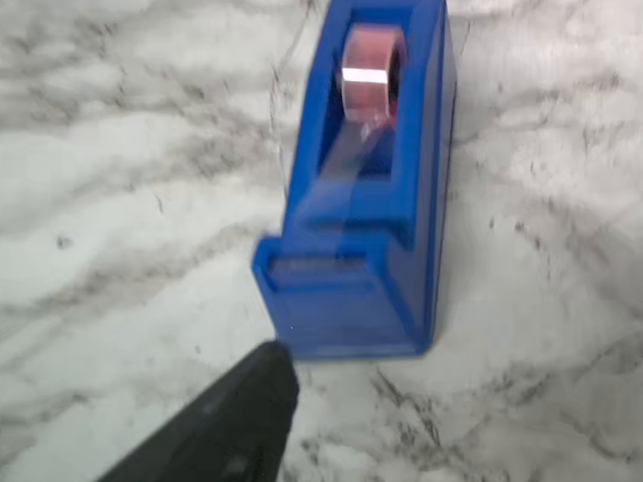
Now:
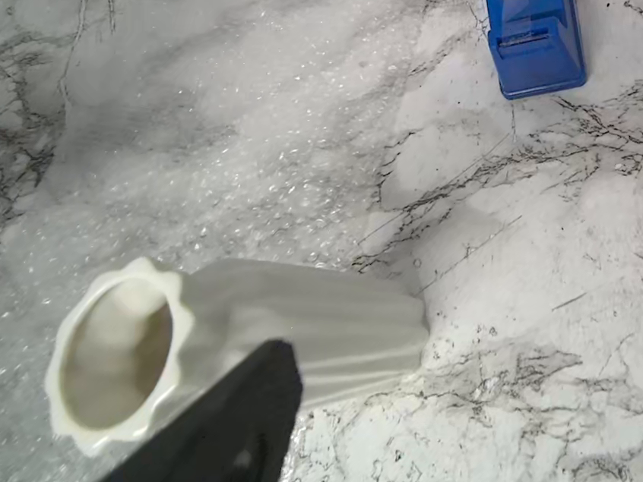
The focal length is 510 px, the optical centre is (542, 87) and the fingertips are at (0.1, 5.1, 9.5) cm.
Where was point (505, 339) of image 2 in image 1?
out of view
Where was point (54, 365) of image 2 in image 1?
out of view
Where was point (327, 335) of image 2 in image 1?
out of view
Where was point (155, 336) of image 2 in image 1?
out of view
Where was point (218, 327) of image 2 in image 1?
out of view
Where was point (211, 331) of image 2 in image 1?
out of view
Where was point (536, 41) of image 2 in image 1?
[340, 270]
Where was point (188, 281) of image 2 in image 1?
out of view
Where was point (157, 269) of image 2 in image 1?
out of view
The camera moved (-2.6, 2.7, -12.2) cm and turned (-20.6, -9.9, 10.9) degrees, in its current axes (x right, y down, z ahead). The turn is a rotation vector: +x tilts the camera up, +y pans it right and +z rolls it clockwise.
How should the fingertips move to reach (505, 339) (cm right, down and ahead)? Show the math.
Match in image 1: out of view, so can't triangulate
Depth by eye ≈ 31.2 cm
Right of the camera ≈ -2.3 cm
Down from the camera ≈ 14.4 cm
From the fingertips = (right, down, depth) - fingertips = (-2.3, 14.4, 31.2) - (0.1, 5.1, 9.5) = (-2.4, 9.3, 21.7) cm
If I closed now, would that point be between the fingertips? no
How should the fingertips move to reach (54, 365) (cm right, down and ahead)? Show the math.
Match in image 1: out of view, so can't triangulate
Depth by eye ≈ 16.4 cm
Right of the camera ≈ -15.7 cm
Down from the camera ≈ 8.4 cm
From the fingertips = (right, down, depth) - fingertips = (-15.7, 8.4, 16.4) - (0.1, 5.1, 9.5) = (-15.8, 3.3, 6.9) cm
If I closed now, would that point be between the fingertips? no
